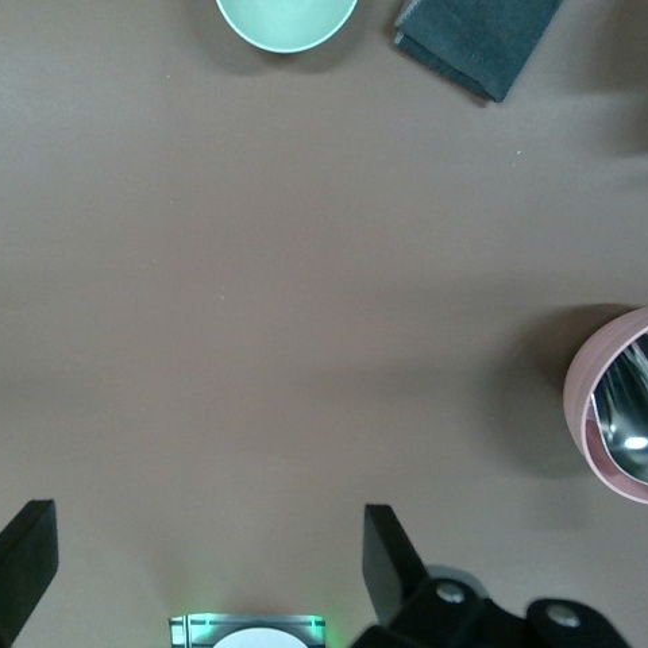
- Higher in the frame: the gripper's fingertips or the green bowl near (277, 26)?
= the green bowl near (277, 26)
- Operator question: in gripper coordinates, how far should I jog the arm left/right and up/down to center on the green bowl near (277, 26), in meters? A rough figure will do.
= right: 0.04 and up: 0.28
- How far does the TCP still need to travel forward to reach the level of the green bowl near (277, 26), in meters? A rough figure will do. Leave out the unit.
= 0.32
